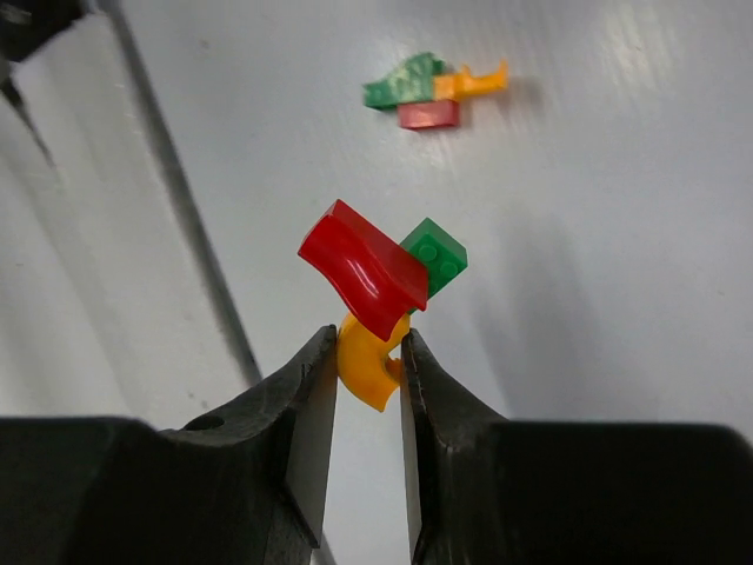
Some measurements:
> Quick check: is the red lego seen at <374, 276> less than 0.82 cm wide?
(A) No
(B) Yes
A
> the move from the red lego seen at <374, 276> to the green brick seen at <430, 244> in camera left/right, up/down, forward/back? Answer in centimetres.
right 1.5 cm; up 0.9 cm; forward 1.1 cm
